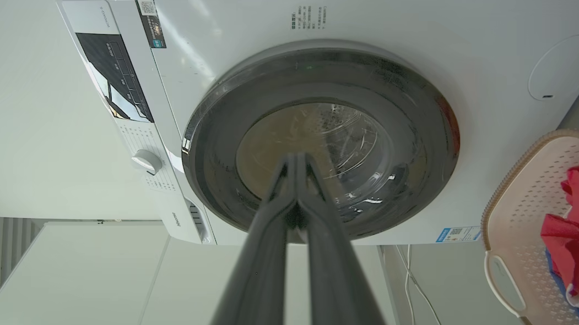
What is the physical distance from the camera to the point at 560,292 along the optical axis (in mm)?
457

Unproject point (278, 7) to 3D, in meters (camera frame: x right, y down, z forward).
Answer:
(-0.015, -0.203, 0.341)

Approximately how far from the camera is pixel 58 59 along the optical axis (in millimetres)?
978

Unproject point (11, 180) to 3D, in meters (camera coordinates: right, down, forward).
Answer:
(-1.482, 0.099, 1.407)

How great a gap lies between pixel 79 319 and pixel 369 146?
1.416 m

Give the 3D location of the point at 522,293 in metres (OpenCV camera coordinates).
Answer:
(0.408, 0.232, 0.466)

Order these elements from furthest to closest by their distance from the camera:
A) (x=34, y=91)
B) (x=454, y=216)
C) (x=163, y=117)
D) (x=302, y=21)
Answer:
(x=34, y=91) → (x=454, y=216) → (x=163, y=117) → (x=302, y=21)

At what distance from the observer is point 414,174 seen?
50.2 cm

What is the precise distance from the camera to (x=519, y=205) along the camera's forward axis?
1.635 feet

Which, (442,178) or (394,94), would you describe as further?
(442,178)

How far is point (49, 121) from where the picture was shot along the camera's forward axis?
116.3 centimetres

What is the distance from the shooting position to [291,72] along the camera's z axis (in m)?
0.353

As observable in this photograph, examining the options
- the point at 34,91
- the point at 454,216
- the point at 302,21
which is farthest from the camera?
the point at 34,91

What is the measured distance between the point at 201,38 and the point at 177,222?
1.576 feet

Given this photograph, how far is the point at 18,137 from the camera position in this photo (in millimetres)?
1215

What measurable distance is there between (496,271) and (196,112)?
1.989ft

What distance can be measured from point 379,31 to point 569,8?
0.278 metres

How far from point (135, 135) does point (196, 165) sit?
143 mm

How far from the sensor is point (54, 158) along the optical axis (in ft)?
4.272

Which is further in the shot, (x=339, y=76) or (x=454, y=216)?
(x=454, y=216)

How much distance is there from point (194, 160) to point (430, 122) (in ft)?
1.299

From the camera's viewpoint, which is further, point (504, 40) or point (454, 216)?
point (454, 216)

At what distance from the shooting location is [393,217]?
1.956 ft
